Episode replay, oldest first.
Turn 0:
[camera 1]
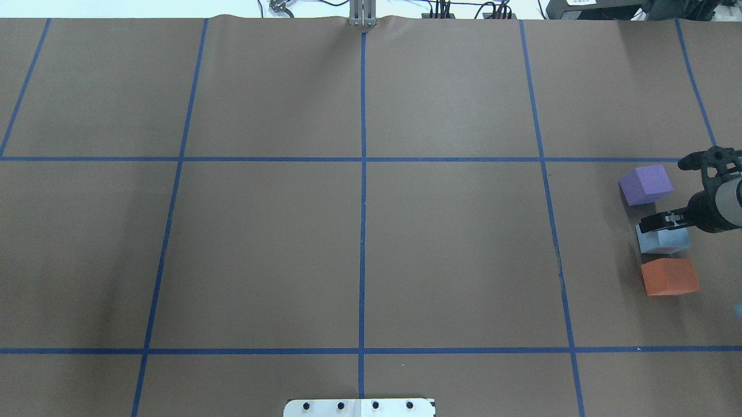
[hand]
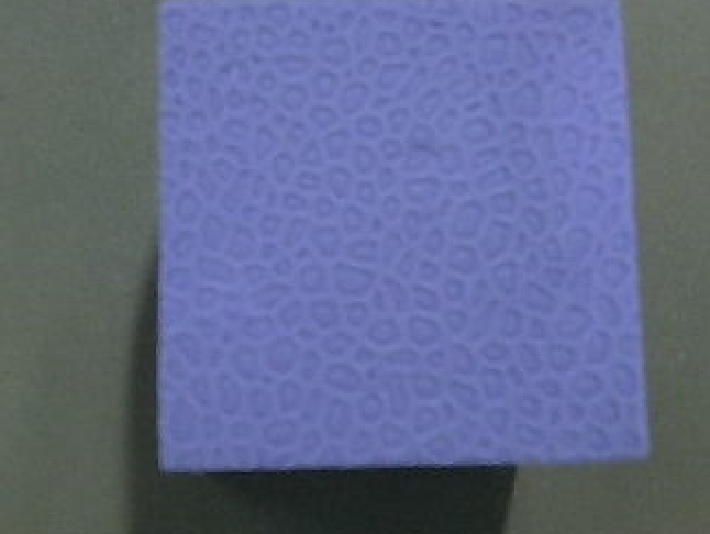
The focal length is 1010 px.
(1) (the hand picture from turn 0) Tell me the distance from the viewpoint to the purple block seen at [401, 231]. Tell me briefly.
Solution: Roughly 12.9 cm.
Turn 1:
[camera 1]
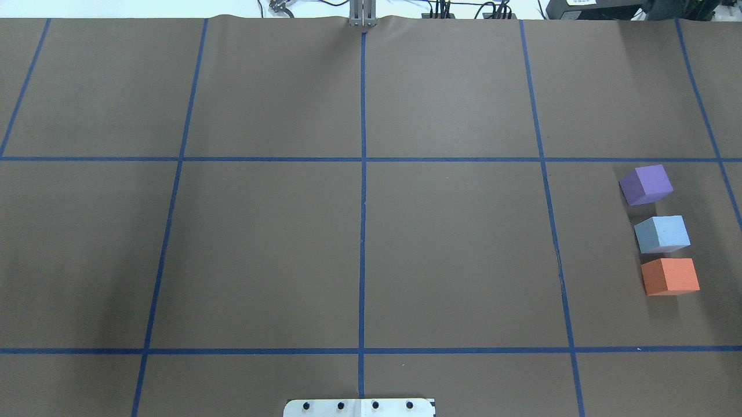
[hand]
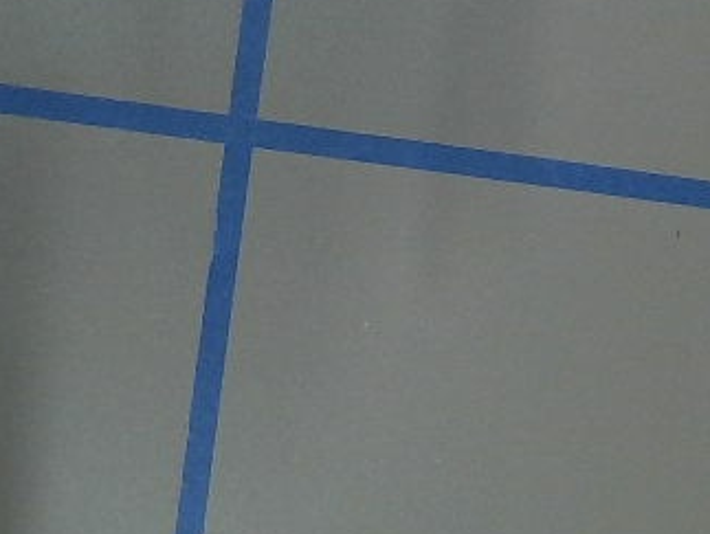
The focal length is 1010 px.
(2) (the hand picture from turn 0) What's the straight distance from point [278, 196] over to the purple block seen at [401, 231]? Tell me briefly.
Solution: About 1.6 cm.
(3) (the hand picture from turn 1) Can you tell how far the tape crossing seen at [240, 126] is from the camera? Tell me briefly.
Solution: Somewhere near 36.0 cm.
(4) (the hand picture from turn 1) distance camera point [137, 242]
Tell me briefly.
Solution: Approximately 35.2 cm.
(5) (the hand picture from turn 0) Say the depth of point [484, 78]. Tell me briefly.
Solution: About 13.4 cm from the camera.
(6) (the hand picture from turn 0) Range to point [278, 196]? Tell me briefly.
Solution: Approximately 12.9 cm.
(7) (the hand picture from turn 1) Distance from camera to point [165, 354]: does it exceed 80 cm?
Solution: no
